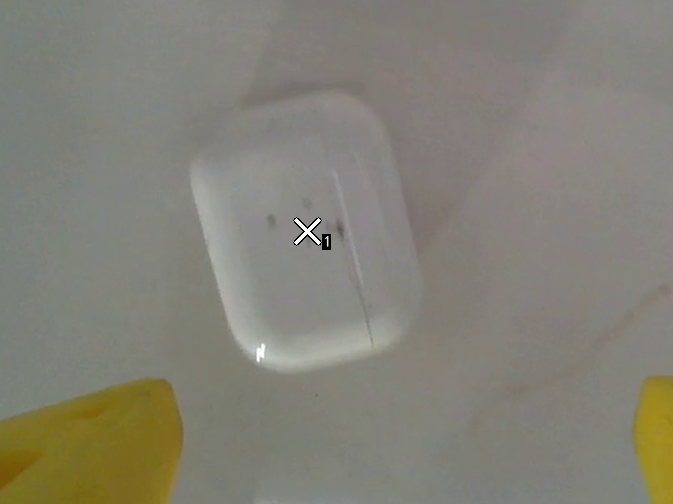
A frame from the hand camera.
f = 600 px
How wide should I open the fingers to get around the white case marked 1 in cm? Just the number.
4.4
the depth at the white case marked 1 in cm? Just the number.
12.3
